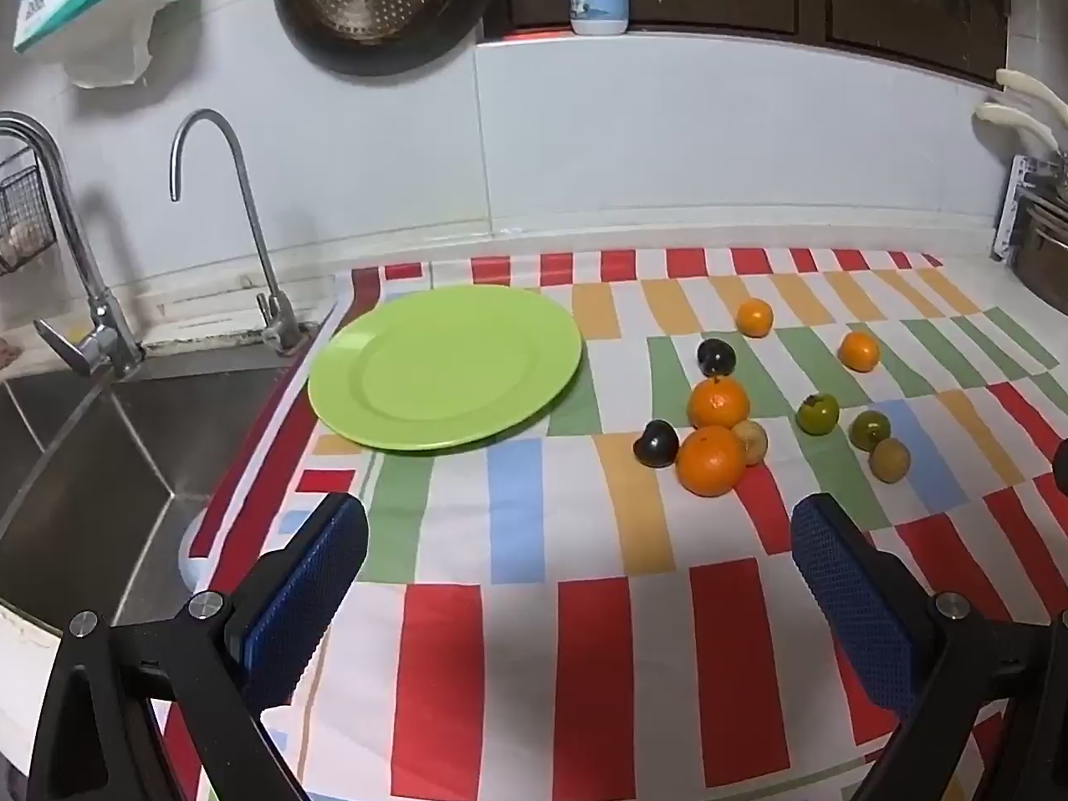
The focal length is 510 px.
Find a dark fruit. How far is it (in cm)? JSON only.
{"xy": [656, 448], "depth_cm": 29.8}
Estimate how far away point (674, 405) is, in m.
0.355
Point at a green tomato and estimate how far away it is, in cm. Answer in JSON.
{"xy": [819, 415], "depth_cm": 30.9}
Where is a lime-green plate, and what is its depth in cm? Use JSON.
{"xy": [433, 369], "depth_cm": 39.6}
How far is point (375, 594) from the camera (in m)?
0.233
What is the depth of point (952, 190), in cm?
53.8
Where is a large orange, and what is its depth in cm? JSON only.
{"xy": [712, 460], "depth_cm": 27.3}
